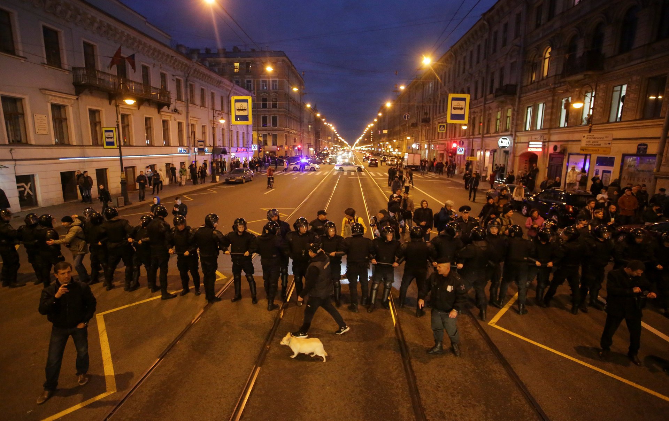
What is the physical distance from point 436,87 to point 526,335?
184 ft

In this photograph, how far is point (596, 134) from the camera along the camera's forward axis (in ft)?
54.0

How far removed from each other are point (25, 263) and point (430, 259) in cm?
1064

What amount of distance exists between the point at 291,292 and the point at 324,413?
12.0 ft

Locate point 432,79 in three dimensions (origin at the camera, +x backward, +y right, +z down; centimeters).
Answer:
(-5825, 1625, -2177)

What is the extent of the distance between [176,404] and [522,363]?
488 centimetres

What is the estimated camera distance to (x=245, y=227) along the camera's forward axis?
7004mm

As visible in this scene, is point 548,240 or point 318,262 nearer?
point 318,262

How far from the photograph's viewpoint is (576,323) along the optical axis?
21.5ft

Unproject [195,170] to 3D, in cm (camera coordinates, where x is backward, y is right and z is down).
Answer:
(-2873, -1135, -328)

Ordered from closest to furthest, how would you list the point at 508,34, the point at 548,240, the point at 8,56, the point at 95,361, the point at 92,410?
1. the point at 92,410
2. the point at 95,361
3. the point at 548,240
4. the point at 8,56
5. the point at 508,34

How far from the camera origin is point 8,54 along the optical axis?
51.6 feet

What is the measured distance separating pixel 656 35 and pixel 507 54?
16.0m

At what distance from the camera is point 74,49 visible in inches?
757

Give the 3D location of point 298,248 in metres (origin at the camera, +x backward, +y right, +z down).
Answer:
(-6.83, -0.69, 0.73)

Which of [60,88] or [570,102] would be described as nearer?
[60,88]

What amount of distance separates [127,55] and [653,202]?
29.7 meters

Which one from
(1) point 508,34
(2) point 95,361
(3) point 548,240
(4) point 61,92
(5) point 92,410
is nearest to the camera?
(5) point 92,410

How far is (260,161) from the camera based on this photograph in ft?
162

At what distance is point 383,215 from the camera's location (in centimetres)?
856

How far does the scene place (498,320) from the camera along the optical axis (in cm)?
663

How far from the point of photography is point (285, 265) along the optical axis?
7383 millimetres

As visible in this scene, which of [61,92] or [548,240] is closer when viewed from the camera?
[548,240]
